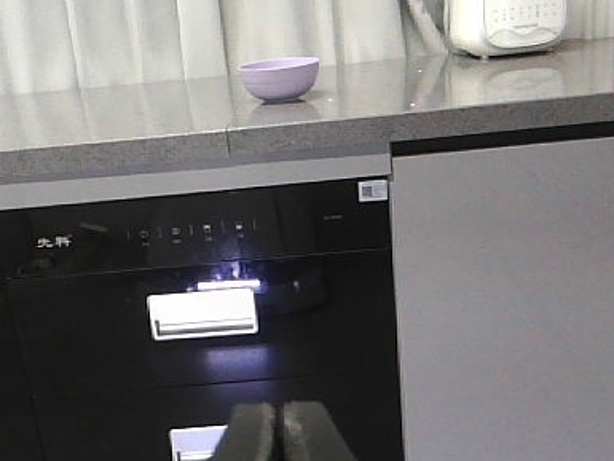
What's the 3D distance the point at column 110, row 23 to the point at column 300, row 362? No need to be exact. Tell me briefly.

0.9m or so.

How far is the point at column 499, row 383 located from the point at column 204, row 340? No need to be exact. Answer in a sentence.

My estimate is 0.5m.

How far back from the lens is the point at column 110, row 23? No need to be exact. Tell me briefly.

About 1.7m.

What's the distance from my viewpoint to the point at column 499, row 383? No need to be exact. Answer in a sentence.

That's 1.3m.

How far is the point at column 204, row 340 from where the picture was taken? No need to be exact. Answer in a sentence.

Its depth is about 1.2m.

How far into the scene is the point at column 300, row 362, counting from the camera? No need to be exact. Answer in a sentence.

That's 1.2m.

